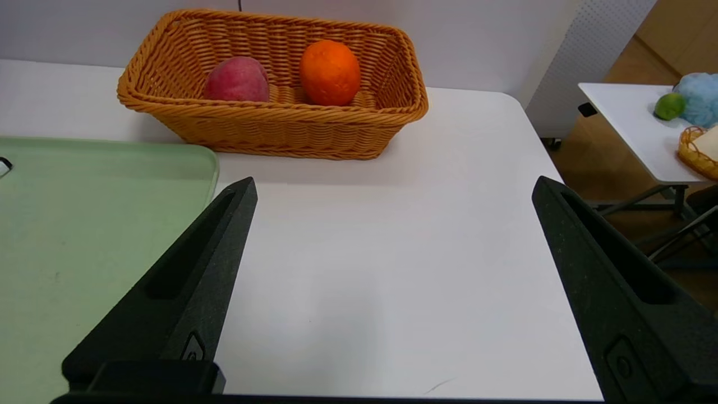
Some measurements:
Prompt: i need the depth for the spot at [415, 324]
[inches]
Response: 11.9 inches

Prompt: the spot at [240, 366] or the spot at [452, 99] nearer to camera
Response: the spot at [240, 366]

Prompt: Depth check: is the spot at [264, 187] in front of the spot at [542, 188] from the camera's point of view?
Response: nope

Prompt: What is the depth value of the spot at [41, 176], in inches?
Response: 14.1 inches

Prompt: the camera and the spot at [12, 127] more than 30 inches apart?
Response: nope

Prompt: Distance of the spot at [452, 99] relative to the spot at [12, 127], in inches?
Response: 21.4 inches

